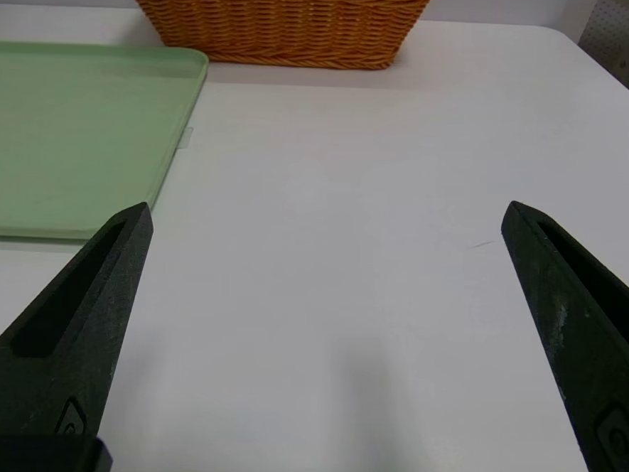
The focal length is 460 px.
Pixel x=99, y=101 sits 15 in from the camera.
Pixel x=377, y=288 sits 10 in from the camera.
Pixel x=239, y=292 sits 9 in from the camera.
Pixel x=504, y=384 sits 8 in from the camera.
Pixel x=427, y=19 sits 23 in from the camera.
Pixel x=551, y=184 sits 13 in from the camera.
